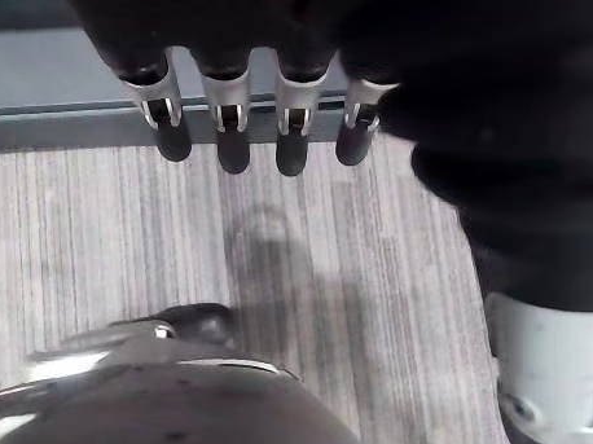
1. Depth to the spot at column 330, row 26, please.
7.3 cm from the camera.
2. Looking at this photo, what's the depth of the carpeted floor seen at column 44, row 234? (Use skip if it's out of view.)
Depth: 57.0 cm.
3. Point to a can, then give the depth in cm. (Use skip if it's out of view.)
skip
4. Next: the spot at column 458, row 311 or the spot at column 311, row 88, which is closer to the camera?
The spot at column 311, row 88, by the look of it.
